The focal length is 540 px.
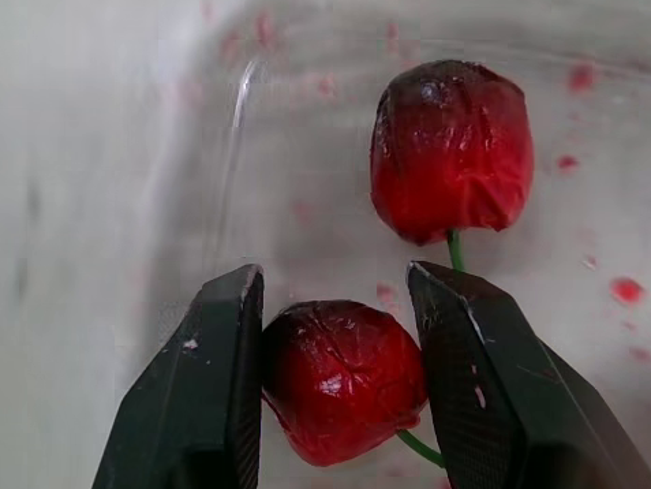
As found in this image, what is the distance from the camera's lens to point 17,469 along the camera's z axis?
0.10 meters

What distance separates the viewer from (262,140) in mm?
109

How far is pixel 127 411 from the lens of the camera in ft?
0.21

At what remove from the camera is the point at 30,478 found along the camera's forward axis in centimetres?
10.5

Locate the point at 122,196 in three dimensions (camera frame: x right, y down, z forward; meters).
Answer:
(-0.041, -0.010, 0.106)

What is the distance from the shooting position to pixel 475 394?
0.232 ft

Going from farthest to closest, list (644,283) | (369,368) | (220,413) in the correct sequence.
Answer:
(644,283) → (369,368) → (220,413)

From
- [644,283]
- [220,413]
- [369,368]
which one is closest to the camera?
[220,413]

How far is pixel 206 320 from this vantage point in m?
0.08

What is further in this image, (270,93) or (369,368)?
(270,93)

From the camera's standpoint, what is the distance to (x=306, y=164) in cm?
11.0

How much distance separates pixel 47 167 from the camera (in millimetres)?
106

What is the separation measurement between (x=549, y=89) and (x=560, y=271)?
35 millimetres

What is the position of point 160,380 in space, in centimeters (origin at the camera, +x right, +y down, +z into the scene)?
(-2.1, 1.7, 6.6)

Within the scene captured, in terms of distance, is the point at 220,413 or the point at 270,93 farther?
the point at 270,93

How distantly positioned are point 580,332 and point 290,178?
0.06m

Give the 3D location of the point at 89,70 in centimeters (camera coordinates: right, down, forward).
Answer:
(-4.8, -3.5, 10.6)

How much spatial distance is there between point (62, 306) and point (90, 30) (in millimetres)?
56

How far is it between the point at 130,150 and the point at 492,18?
76mm

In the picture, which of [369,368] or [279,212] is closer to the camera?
[369,368]

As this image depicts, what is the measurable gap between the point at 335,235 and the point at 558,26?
5.8 cm

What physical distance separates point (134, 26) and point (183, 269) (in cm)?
5.0

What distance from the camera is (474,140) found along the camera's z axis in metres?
0.09
